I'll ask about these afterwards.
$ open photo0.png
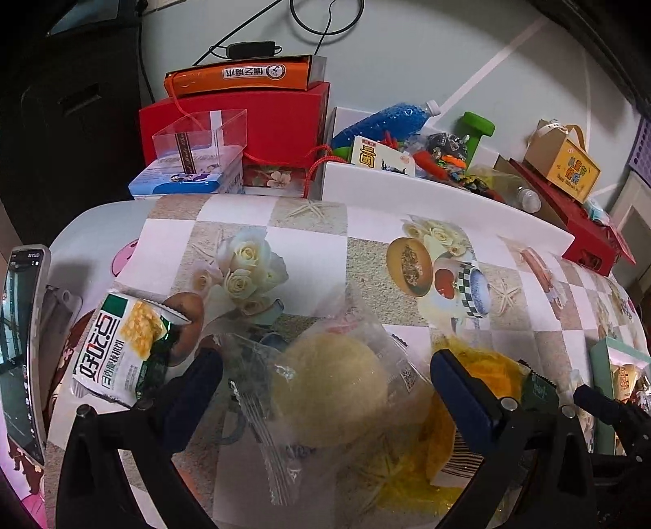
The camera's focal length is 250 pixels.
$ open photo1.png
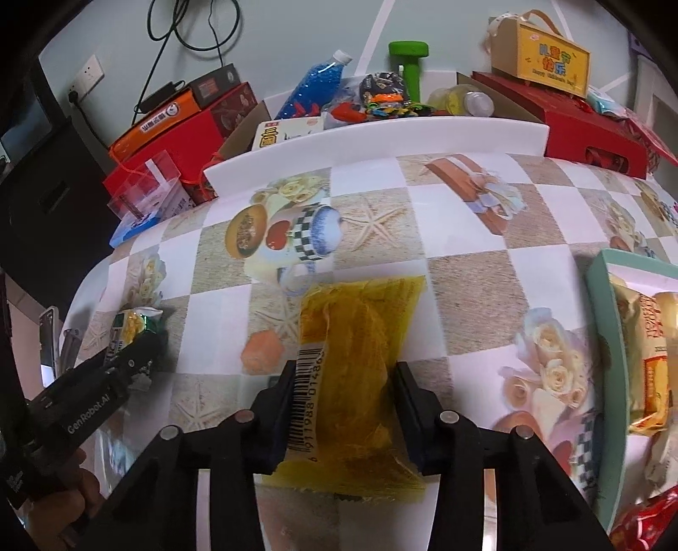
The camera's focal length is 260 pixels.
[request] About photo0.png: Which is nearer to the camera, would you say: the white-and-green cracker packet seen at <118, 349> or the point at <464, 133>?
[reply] white-and-green cracker packet seen at <118, 349>
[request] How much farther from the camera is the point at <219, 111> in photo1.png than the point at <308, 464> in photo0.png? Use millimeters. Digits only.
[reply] 188
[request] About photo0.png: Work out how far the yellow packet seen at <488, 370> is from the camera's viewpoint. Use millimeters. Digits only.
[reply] 109
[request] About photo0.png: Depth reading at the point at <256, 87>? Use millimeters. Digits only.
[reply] 263
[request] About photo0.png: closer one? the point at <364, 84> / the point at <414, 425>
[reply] point at <414, 425>
